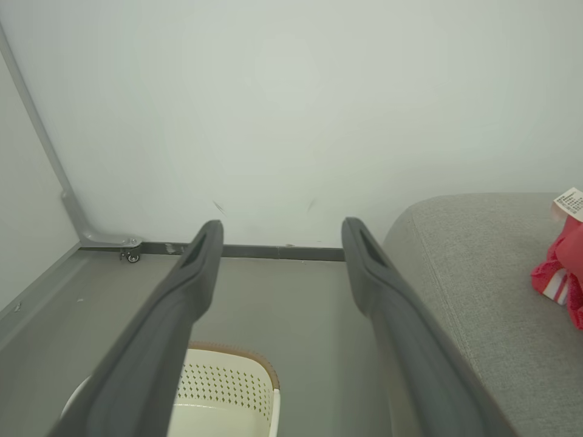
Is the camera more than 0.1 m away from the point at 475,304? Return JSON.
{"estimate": true}
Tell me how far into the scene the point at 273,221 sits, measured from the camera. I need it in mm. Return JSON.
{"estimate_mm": 911}
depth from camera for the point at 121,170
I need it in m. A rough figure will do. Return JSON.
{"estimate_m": 0.89}
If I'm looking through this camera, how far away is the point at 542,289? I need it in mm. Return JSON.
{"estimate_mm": 308}
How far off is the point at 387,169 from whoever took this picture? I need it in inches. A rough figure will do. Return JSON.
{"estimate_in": 31}
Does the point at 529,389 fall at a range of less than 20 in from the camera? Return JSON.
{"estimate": true}
